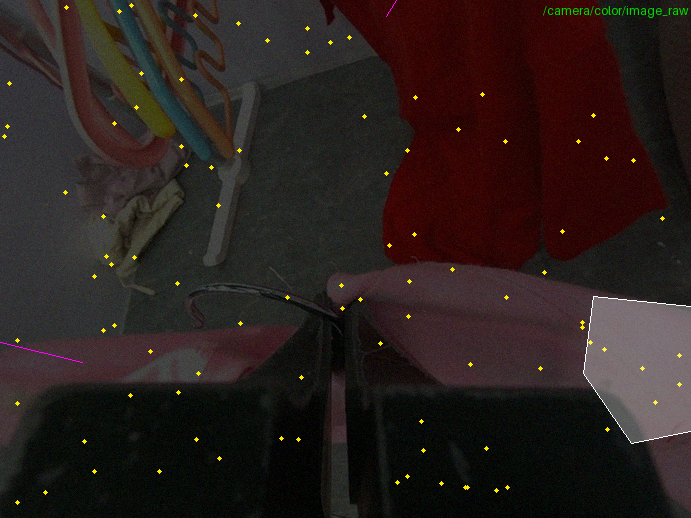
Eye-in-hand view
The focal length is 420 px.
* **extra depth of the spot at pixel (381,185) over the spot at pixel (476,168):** 4.0 inches
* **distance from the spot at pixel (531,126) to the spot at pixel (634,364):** 7.8 inches
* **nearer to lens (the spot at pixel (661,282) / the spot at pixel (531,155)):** the spot at pixel (531,155)
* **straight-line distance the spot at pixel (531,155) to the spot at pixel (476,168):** 7.4 inches
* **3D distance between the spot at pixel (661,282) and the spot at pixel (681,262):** 1.1 inches
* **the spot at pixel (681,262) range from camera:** 16.8 inches
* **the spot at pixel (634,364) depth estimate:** 6.6 inches
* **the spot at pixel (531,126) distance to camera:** 12.1 inches
